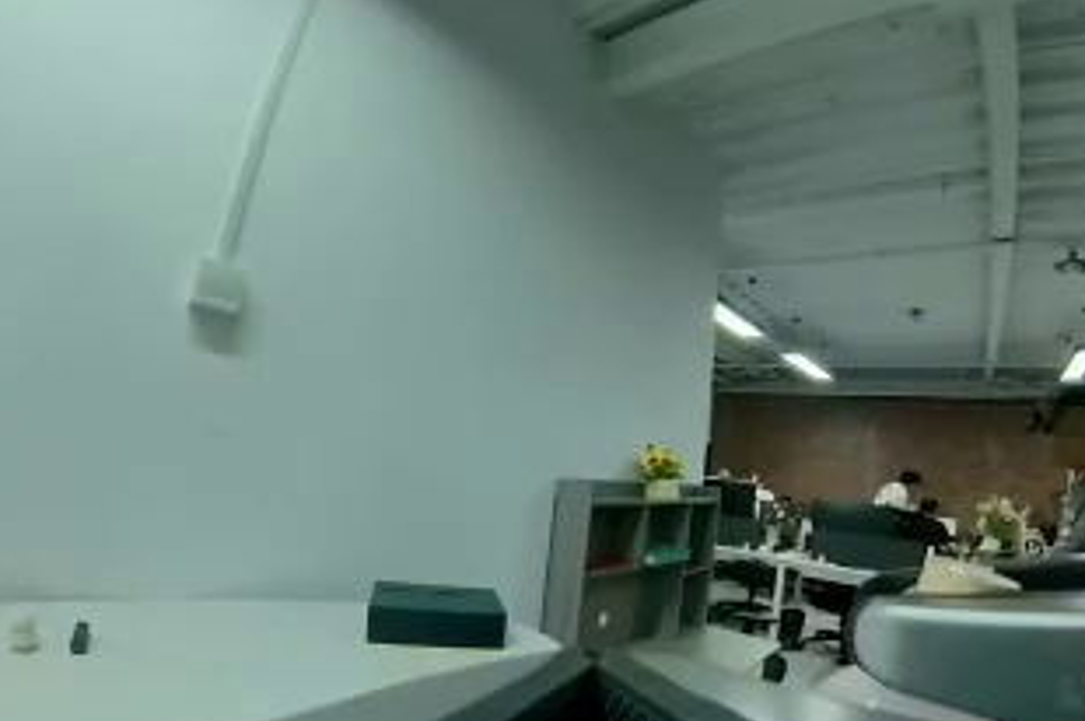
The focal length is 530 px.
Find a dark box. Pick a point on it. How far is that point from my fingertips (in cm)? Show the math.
Where the fingertips would meet: pixel (619, 630), depth ~ 11.0 cm
Dark box: pixel (432, 617), depth ~ 85.5 cm
Forward = object depth - fingertip depth = 85.5 - 11.0 = 74.5 cm
Right of the fingertips ~ -26.8 cm
Down from the fingertips ~ 34.5 cm
Straight-line distance = sqrt(forward**2 + right**2 + down**2) = sqrt(74.5**2 + (-26.8)**2 + 34.5**2) = 86.4 cm
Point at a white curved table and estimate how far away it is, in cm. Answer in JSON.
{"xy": [162, 694], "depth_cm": 52.0}
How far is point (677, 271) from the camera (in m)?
2.11
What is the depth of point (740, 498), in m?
3.80
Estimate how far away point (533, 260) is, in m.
1.50
